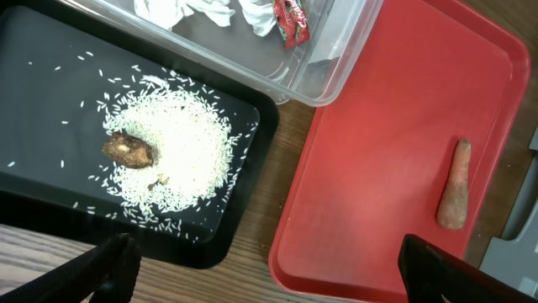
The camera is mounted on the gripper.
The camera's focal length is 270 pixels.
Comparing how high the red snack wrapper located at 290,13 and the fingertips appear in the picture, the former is higher.
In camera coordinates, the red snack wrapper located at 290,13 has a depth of 0.26 m.
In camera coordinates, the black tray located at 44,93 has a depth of 0.25 m.
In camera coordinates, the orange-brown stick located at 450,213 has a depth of 0.37 m.
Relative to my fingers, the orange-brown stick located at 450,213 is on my right.
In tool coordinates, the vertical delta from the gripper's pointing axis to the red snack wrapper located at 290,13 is 0.08 m up.
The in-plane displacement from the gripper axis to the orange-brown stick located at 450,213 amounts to 0.25 m right and 0.17 m down.
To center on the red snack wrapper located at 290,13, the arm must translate right.
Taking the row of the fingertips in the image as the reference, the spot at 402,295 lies below it.
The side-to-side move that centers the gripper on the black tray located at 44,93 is 0.21 m left.
